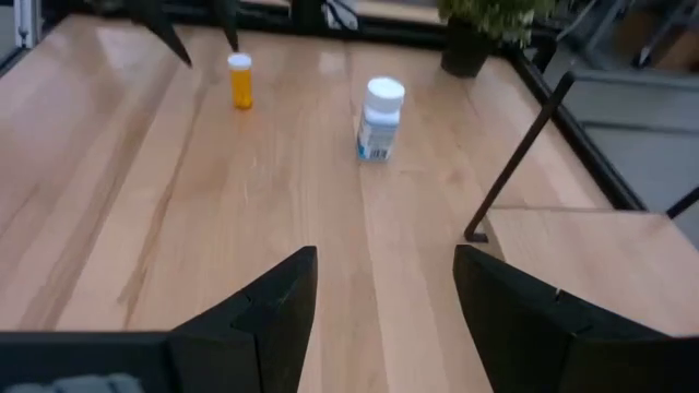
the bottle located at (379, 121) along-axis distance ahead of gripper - 10.8 inches
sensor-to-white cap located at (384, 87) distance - 14.2 inches
